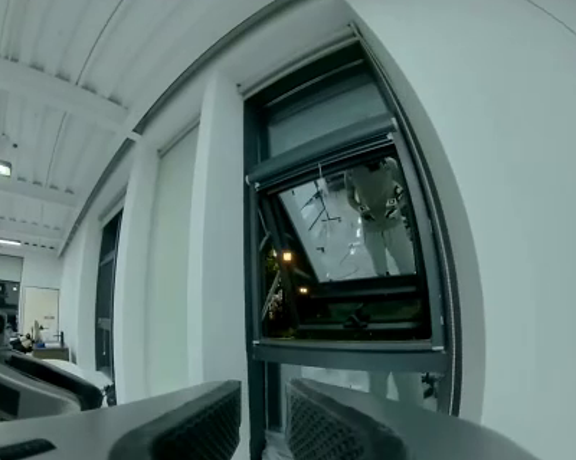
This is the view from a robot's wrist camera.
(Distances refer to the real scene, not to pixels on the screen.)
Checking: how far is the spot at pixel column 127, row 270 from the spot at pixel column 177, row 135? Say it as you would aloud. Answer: one hundred twelve centimetres
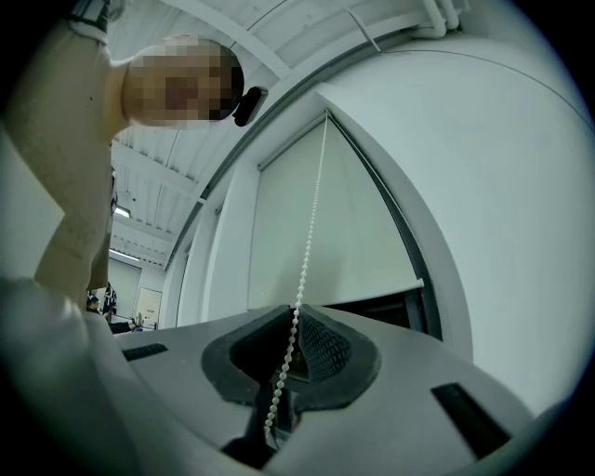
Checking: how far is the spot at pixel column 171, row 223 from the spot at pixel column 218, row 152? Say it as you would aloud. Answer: two hundred twenty-two centimetres
